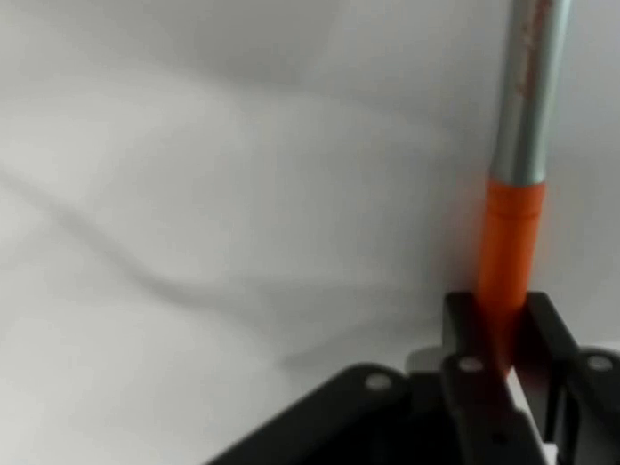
1. Find a pen. Give the pixel, then the depth in centimetres. Don't guess: give 'not visible' if it isn't shown.
(521,152), 14 centimeters
2. which is nearer, the point at (610,415) or the point at (583,60)
the point at (610,415)
3. is the point at (514,231) nearer to camera compared to the point at (235,340)
Yes or no?
yes
